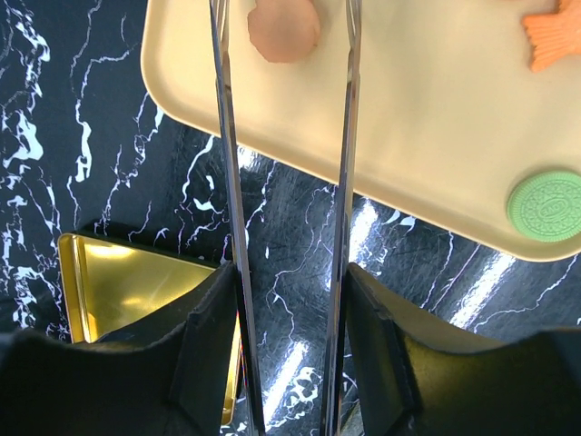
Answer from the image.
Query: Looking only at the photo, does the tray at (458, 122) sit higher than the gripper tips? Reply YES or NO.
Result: YES
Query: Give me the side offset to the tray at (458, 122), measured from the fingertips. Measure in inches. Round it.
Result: right 4 inches
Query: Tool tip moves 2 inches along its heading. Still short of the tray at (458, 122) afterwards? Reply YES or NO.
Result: YES
